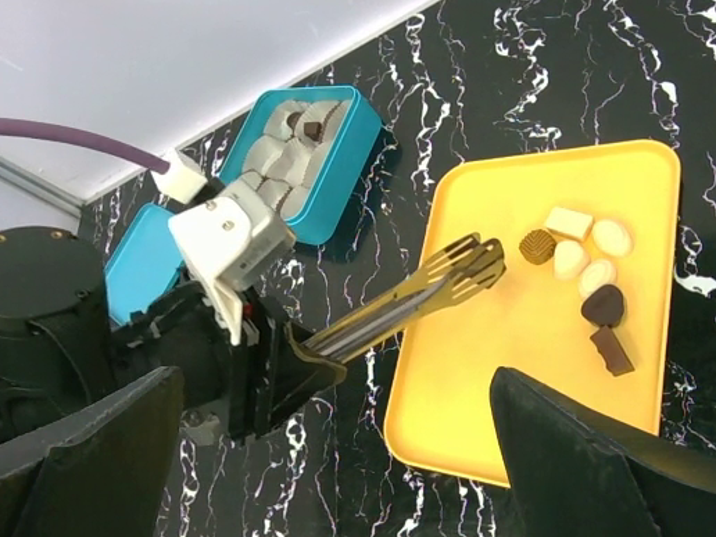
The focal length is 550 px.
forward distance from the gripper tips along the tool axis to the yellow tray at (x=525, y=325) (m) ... 0.212
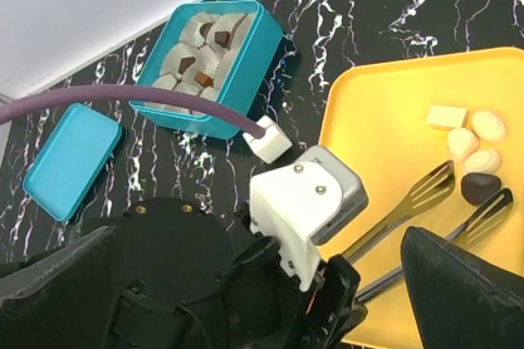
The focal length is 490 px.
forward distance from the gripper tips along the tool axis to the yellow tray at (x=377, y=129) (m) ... 0.304
